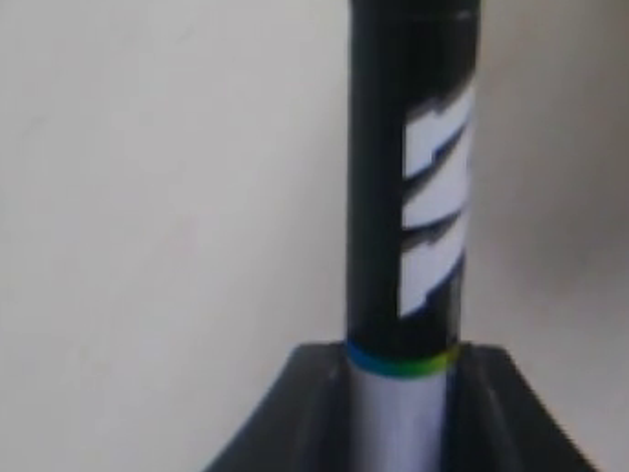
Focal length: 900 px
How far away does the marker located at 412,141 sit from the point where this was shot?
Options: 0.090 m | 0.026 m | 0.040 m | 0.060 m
0.090 m
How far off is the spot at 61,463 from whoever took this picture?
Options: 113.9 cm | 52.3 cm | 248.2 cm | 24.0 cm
24.0 cm
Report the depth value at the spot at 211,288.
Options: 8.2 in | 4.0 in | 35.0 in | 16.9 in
8.2 in
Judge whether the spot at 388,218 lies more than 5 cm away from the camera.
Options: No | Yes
Yes
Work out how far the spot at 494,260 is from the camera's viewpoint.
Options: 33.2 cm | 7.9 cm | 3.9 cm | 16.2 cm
16.2 cm
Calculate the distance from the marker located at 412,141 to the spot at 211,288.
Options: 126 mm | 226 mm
126 mm
